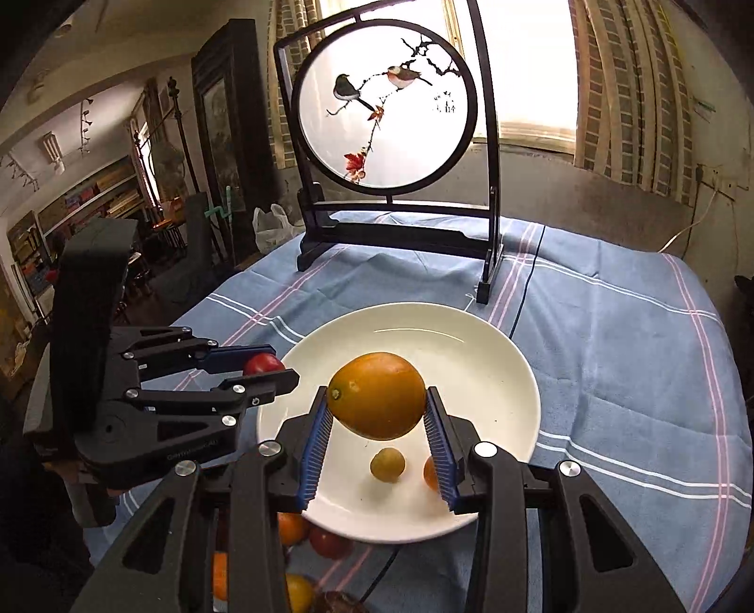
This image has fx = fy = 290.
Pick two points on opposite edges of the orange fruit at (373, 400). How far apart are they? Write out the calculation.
Real size ≈ 3.6 cm
Endpoints: (346, 428), (411, 363)
Size in pixels = √((411 - 346)² + (428 - 363)²) = 92 px
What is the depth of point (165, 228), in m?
2.369
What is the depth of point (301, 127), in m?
0.403
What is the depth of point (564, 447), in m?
0.200
